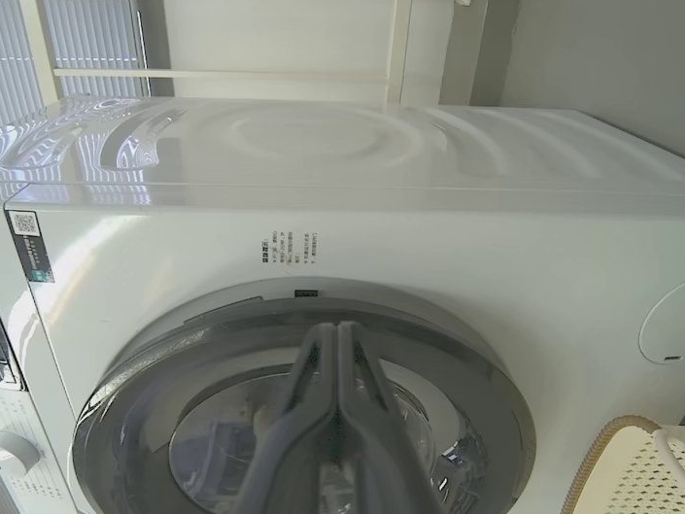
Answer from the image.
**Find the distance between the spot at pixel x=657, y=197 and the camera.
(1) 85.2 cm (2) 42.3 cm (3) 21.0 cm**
2

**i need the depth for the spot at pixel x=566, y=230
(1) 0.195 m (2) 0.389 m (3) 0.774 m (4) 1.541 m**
2

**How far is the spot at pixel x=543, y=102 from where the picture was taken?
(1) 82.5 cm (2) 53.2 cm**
1

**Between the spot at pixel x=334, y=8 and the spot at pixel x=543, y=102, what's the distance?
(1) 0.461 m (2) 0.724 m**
1

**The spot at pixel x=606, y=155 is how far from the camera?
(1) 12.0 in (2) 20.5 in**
2

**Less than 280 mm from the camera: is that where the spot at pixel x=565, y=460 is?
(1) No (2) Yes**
1

